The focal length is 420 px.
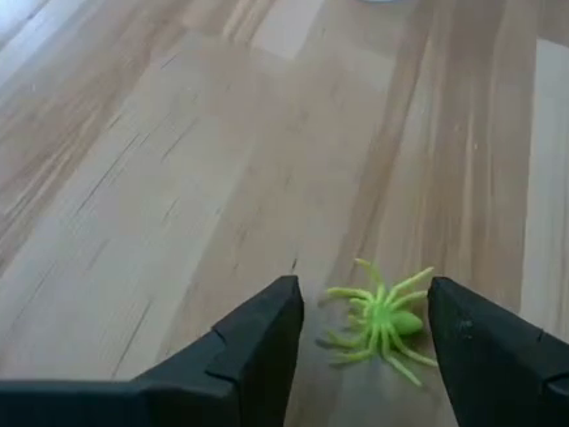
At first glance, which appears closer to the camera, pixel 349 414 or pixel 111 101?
pixel 349 414

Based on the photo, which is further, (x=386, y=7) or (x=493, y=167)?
(x=386, y=7)

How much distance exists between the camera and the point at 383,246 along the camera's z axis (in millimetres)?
120

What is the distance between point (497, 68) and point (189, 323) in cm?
14.4

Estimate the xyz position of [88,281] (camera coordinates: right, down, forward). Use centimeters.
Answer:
(-4.9, 1.7, 11.2)

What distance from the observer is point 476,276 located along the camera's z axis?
4.60 inches

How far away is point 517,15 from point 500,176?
0.289ft

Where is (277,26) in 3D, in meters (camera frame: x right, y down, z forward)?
(-0.002, -0.069, 0.160)

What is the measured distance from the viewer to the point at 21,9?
156mm

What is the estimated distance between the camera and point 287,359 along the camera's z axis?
88 mm

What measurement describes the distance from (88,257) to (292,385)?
6.2 centimetres

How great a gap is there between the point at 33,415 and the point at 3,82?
13.6 centimetres

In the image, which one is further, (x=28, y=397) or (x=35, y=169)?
(x=35, y=169)

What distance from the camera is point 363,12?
16.7 cm

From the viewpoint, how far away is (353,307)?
0.111 metres

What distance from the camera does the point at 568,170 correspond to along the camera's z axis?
13.6 centimetres

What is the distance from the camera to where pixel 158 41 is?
15.3 centimetres
